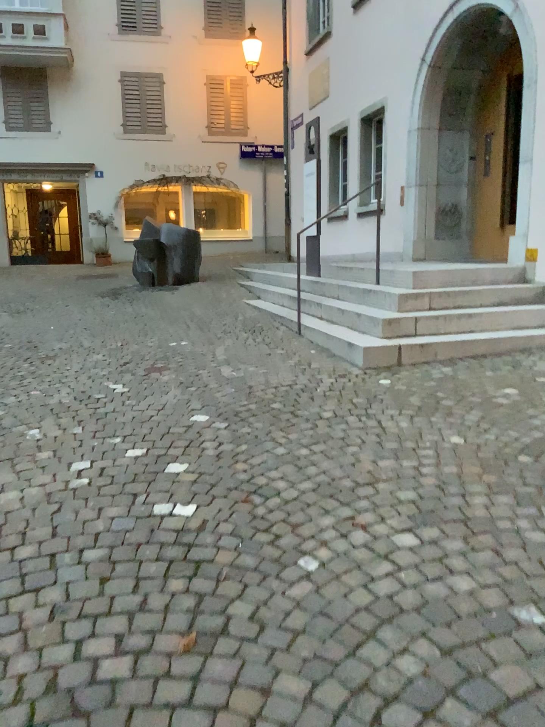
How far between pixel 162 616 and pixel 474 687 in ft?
3.17

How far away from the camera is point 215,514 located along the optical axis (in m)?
2.60

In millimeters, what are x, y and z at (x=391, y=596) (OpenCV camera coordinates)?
(407, 814, 2033)

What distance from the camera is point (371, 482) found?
2844mm

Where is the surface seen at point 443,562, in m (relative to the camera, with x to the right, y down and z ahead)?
(0.63, 0.76, 2.20)

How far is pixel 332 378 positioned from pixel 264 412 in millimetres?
866

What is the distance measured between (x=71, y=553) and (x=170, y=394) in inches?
78.7

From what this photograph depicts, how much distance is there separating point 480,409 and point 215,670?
2590 millimetres

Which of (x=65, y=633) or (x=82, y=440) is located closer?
(x=65, y=633)

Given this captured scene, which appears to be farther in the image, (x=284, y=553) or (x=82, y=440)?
(x=82, y=440)

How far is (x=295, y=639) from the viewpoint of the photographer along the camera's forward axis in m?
1.85

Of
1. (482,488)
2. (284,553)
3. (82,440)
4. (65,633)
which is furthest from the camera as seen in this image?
(82,440)

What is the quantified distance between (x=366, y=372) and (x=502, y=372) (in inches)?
40.0

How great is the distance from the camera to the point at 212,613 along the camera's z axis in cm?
197

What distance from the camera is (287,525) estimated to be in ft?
8.19

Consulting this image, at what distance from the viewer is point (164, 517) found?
2.57 meters

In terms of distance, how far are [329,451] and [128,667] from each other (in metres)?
1.69

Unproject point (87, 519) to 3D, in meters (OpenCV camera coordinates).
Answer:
(-0.78, 0.69, 2.55)

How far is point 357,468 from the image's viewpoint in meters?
3.00

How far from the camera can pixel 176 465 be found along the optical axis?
121 inches

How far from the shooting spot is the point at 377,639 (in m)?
1.84

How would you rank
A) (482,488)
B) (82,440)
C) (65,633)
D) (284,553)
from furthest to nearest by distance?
(82,440) → (482,488) → (284,553) → (65,633)
